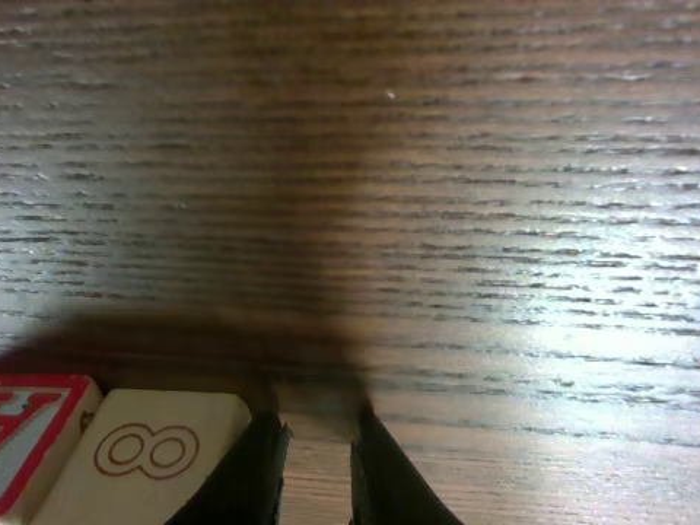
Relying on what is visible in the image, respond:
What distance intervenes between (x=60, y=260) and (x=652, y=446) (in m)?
0.12

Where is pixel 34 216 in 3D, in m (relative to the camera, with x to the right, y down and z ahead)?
(-0.052, -0.008, 0.073)

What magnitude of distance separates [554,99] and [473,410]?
5.9 cm

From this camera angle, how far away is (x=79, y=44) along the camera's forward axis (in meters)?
0.06

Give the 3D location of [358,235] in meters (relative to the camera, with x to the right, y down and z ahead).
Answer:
(0.001, -0.004, 0.072)

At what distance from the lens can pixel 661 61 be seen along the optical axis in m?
0.06

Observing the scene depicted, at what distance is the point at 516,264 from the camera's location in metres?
0.07

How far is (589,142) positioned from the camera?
0.206 ft

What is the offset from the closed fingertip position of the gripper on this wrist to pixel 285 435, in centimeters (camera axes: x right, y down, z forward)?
(-0.6, 0.2, 0.4)

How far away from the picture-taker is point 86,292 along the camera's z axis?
3.21 inches

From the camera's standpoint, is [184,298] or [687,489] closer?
[184,298]

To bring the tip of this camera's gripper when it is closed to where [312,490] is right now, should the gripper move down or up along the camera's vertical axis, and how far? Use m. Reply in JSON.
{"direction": "down", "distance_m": 0.021}

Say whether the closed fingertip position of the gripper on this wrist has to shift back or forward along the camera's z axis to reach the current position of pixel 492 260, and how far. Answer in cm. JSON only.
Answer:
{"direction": "back", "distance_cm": 2.1}

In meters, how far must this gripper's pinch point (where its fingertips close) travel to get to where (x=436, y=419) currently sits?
0.03

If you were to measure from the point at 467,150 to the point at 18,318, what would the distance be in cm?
8.7

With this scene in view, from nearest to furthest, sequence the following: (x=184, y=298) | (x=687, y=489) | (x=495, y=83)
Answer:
(x=495, y=83), (x=184, y=298), (x=687, y=489)

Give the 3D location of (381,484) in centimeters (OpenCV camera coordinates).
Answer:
(0.4, 3.0, 6.5)

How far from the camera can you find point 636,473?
0.10 meters

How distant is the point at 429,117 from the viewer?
6.2 centimetres

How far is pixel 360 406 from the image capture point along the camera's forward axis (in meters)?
0.09

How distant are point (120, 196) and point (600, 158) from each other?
6.8 cm

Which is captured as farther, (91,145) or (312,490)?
(312,490)

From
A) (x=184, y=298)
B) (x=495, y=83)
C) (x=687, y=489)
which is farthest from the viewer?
(x=687, y=489)

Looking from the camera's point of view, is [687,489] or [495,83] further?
[687,489]

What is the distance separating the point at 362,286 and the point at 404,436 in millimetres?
40

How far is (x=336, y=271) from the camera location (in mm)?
76

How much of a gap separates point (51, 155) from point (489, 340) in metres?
0.08
